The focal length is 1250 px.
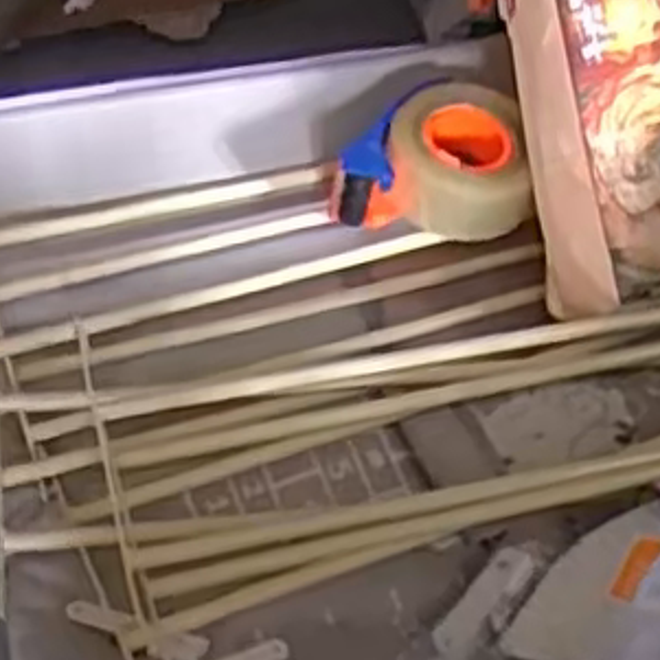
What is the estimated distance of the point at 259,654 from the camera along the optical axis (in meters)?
0.843

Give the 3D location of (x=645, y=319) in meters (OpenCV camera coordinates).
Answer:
(0.253, -0.009, 1.022)

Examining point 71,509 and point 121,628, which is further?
point 71,509

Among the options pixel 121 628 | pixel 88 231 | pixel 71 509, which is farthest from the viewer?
pixel 88 231

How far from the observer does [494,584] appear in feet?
2.904

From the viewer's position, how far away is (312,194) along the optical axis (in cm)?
108.4

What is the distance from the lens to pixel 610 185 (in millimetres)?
982

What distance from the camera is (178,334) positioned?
3.321ft

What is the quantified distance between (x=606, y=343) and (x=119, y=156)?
1.411ft

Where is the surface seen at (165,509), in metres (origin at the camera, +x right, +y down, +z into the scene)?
(-0.119, 0.130, 0.902)

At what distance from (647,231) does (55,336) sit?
0.467 metres

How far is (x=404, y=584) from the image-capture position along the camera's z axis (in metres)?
0.904

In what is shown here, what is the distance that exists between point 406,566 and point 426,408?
0.134m

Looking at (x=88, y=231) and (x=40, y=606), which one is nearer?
(x=40, y=606)

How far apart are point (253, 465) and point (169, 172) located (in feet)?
0.901

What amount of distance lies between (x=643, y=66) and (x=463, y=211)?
0.595 feet

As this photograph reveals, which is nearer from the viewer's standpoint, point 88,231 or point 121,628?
point 121,628

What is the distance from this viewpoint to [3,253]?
101.2 centimetres

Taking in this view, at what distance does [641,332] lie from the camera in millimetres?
1042

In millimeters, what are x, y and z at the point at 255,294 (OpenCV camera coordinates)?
(-61, -29, 1024)

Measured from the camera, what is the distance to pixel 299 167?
1.088 meters

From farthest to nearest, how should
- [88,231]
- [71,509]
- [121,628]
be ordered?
1. [88,231]
2. [71,509]
3. [121,628]

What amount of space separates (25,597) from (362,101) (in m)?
0.525
